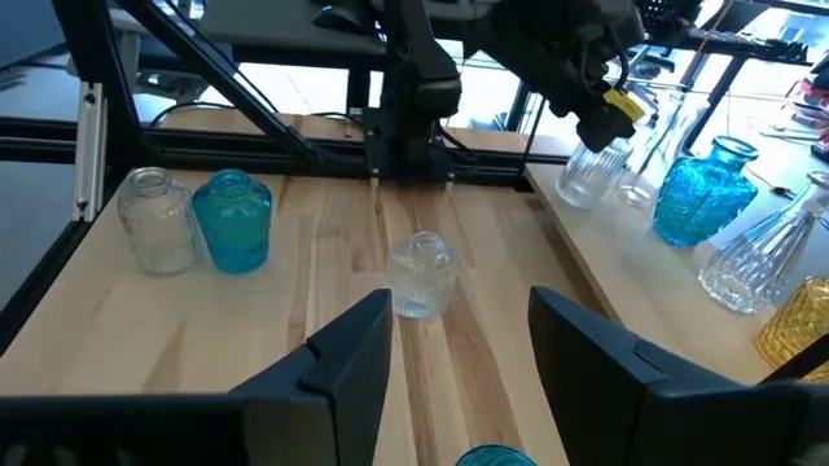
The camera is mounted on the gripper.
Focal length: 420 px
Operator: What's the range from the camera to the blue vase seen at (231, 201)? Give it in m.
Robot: Around 0.380 metres.
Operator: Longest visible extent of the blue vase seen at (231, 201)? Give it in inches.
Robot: Around 4.1 inches.
